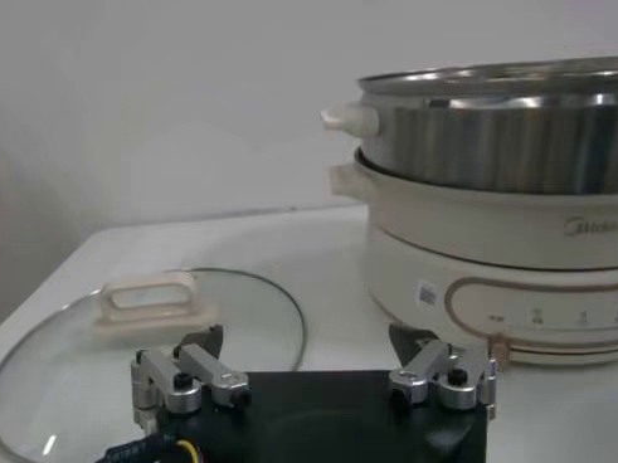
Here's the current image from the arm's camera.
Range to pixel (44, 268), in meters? 0.723
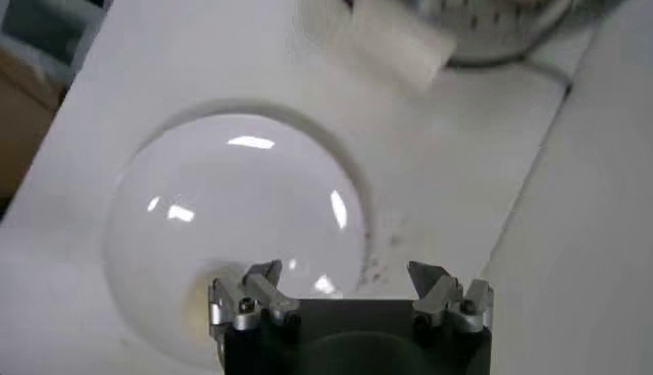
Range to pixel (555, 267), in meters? 0.410
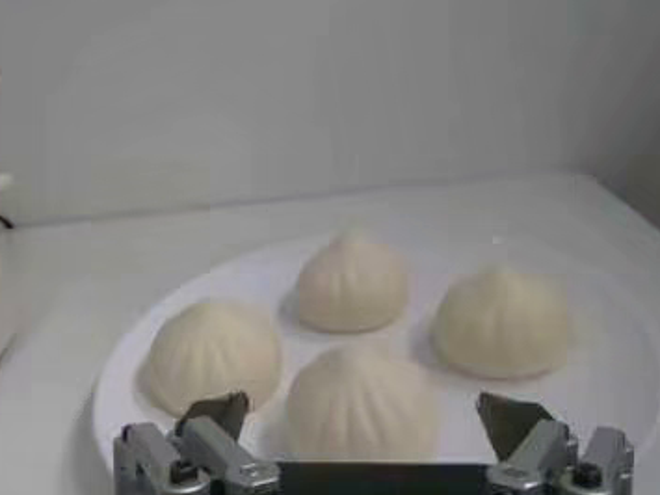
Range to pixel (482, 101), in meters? 0.654
